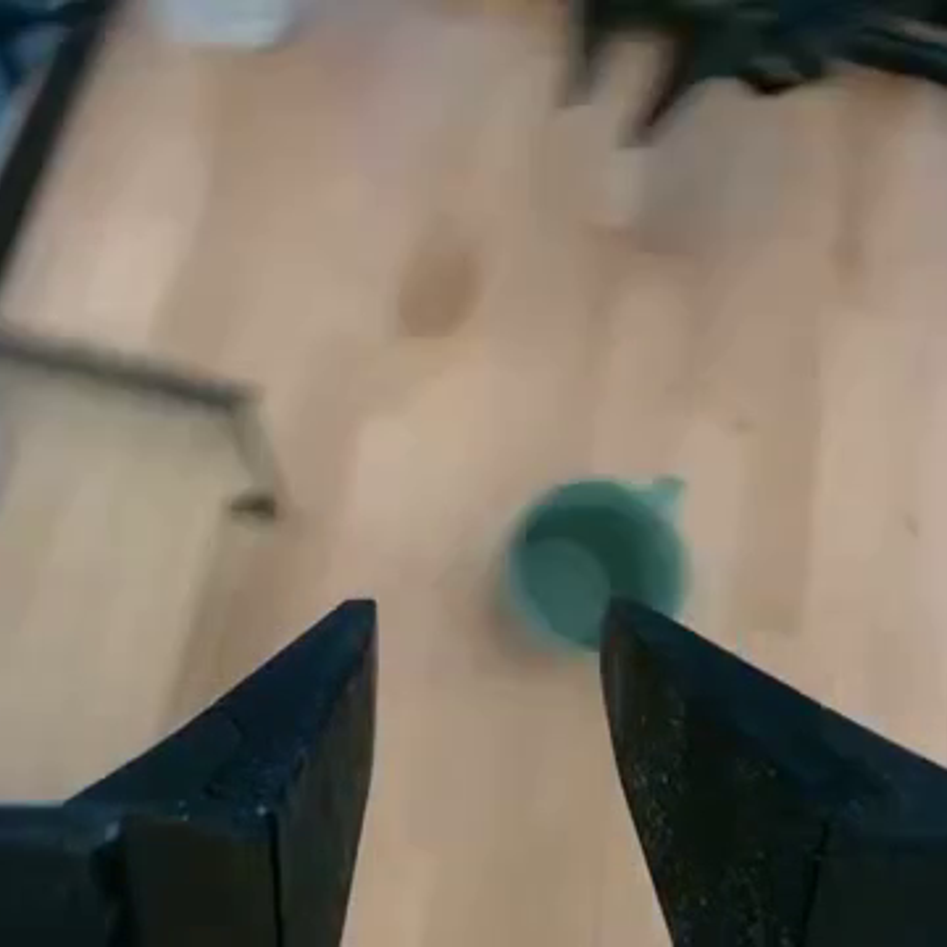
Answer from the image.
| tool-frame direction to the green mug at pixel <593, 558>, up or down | Down |
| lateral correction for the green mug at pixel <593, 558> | Right |
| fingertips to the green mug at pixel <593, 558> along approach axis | 14.5 in |
